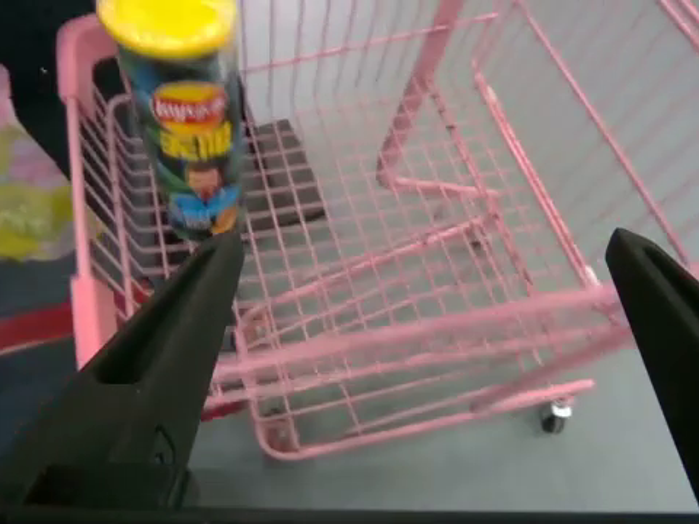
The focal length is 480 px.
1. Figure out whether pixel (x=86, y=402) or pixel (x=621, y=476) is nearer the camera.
Pixel (x=86, y=402).
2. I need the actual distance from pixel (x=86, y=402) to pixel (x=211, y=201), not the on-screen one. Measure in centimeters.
Roughly 32.0 centimetres.
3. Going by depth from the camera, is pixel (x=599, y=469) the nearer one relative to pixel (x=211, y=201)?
Nope.
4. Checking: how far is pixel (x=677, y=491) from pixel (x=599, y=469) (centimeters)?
Roughly 15.3 centimetres.
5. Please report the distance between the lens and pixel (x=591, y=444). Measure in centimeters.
Roughly 91.6 centimetres.
